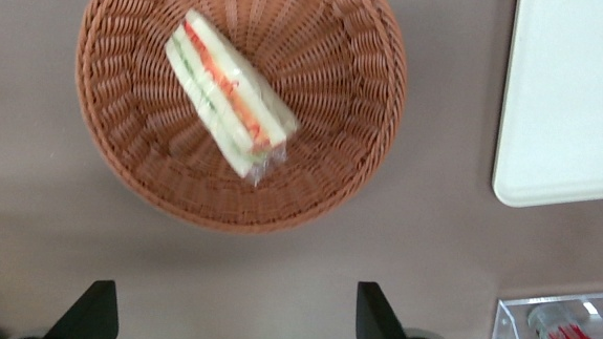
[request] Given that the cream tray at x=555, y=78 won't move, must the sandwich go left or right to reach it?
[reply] right
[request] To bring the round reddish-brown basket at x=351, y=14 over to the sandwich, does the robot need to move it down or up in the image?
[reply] down
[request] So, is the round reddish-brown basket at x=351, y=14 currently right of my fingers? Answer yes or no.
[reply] Yes
